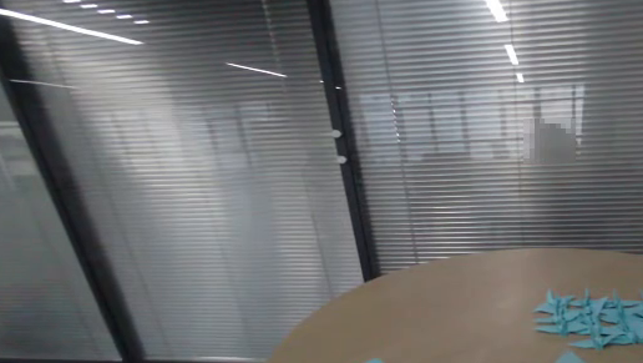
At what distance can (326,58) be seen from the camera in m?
1.331

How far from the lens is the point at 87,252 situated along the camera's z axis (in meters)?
2.095

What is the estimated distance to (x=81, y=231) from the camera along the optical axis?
2.081m

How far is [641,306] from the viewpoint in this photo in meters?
0.500

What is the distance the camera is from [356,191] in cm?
141.2

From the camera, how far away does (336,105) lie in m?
1.356

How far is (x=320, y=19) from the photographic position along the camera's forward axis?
1342mm

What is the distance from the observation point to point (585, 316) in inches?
20.24

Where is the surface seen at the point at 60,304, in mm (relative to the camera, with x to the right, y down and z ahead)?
(-992, 691, 2185)

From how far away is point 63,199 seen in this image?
206.7cm
